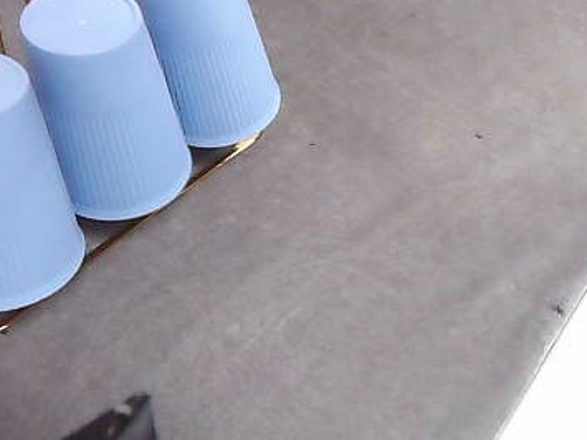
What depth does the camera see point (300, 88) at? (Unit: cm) Its depth is about 58.7 cm.
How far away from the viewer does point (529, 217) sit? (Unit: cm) That's 51.4 cm.
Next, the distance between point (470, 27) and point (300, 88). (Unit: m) It comes to 0.176 m.
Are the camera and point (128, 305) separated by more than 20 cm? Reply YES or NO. YES
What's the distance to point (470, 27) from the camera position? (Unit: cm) Roughly 65.1 cm from the viewpoint.
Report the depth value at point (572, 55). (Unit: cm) 63.4 cm from the camera.
